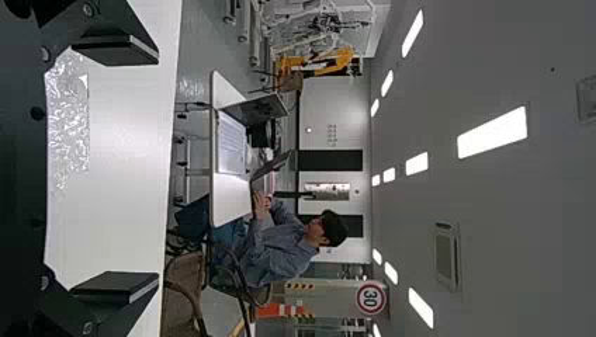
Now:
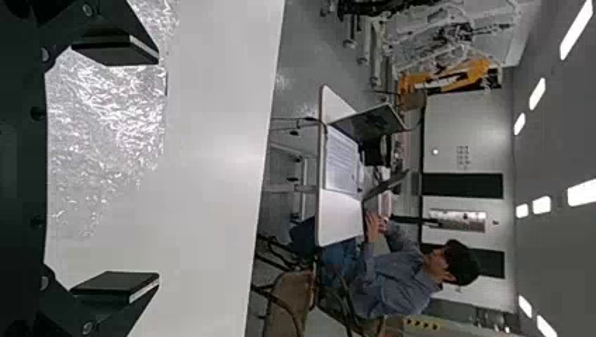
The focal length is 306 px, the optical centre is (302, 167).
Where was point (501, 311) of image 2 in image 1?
[360, 263]
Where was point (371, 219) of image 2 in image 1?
[259, 198]
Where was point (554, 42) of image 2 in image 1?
[398, 42]
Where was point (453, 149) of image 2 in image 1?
[324, 128]
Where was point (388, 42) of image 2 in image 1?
[267, 23]
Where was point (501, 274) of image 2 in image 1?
[360, 233]
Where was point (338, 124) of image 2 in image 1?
[228, 109]
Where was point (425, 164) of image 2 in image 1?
[300, 142]
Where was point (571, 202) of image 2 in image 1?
[407, 172]
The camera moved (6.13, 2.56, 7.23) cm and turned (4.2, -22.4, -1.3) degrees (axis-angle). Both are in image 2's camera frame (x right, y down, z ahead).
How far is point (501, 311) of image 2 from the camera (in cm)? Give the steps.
Match in image 1: (360, 263)
Lens distortion: small
With the camera's turn undone = (360, 263) rotated by (-4.2, 22.4, 1.3) degrees = (503, 311)
Disparity in x = 503 − 501 = 2 px, too small to triangulate
Depth by eye ≈ 643.7 cm
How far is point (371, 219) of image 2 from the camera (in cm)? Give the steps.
Match in image 1: (259, 198)
Lens distortion: small
With the camera's turn undone = (259, 198) rotated by (-4.2, 22.4, 1.3) degrees = (380, 222)
Disparity in x = 380 − 371 = 9 px, too small to triangulate
Depth by eye ≈ 156.7 cm
